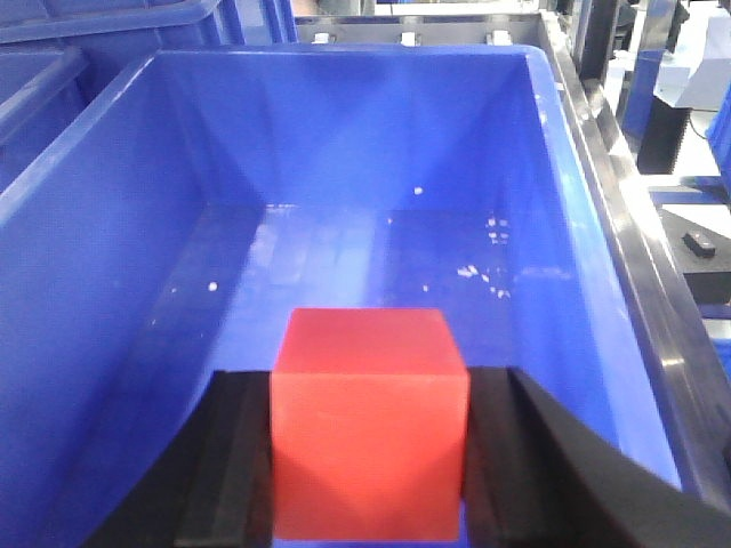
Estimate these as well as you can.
Judging from the image, how far is the red block at 369,422 from the surface at 90,232 (millimeters)? Use a full sentence.

Measured point to point, the red block at 369,422 and the surface at 90,232 are 373 millimetres apart.

For this image, determine the depth of the red block at 369,422. Answer in millimeters. Use a full sentence.

The camera depth at the red block at 369,422 is 103 millimetres.

Tell me the distance from the viewpoint to the surface at 322,228. Answer in millimeters. Use a full sentence.

Seen from the camera, the surface at 322,228 lies at a depth of 577 millimetres.

Check whether the distance from the camera to the surface at 666,309 is below 1000 millimetres.

Yep.

From where the camera stands, is the surface at 90,232 or the surface at 652,220 closer? Use a full sentence.

The surface at 90,232 and the surface at 652,220 differ in depth, and the closer of them is the surface at 90,232.

What's the distance from my viewpoint to the surface at 572,171 (millimeters)? Use a full sentence.

Seen from the camera, the surface at 572,171 lies at a depth of 347 millimetres.

Say how far the surface at 572,171 is from the surface at 322,228. Answer in millimeters. Use a full sentence.

The distance separating the surface at 572,171 and the surface at 322,228 is roughly 287 millimetres.

Which is at a greater distance from the camera, the surface at 8,143 or the surface at 286,450? Use a full sentence.

In this photo, of the surface at 8,143 and the surface at 286,450, the more distant one is the surface at 8,143.

